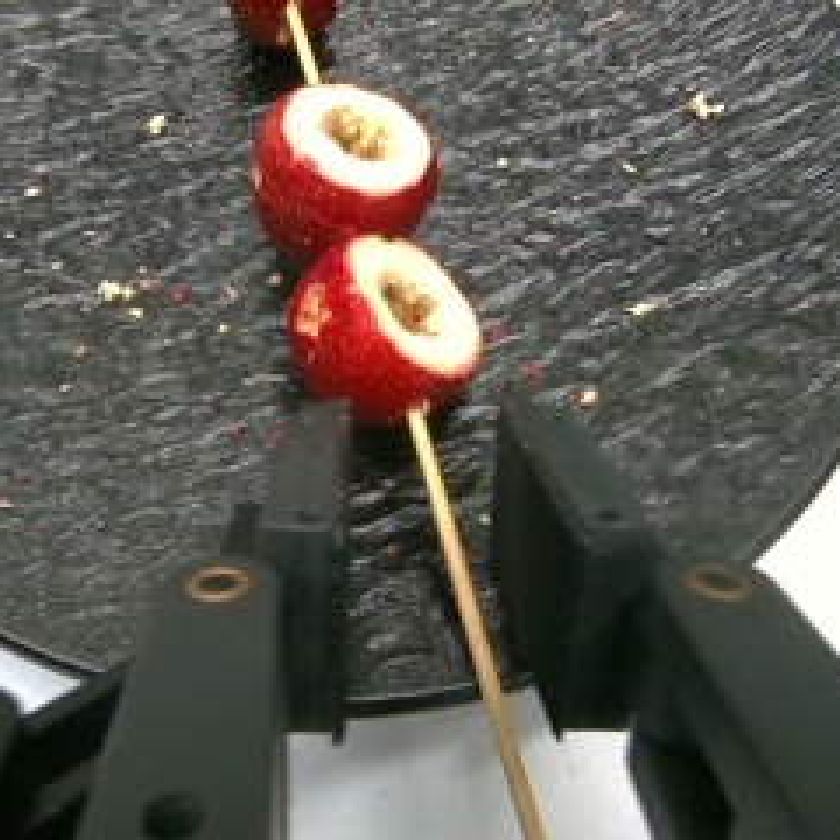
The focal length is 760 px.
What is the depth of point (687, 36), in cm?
15.8
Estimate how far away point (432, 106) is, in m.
0.155
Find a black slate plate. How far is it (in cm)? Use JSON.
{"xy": [19, 428], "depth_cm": 12.0}
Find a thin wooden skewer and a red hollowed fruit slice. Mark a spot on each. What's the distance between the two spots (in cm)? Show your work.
Thin wooden skewer: at (484, 656), depth ≈ 9.6 cm
Red hollowed fruit slice: at (386, 327), depth ≈ 9.4 cm
Gap across the image ≈ 4.3 cm
Depth gap = 9.6 - 9.4 = 0.2 cm
Distance = √(gap across the image² + depth gap²) = √(4.3² + 0.2²) = 4.3 cm
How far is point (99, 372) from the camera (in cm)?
12.8
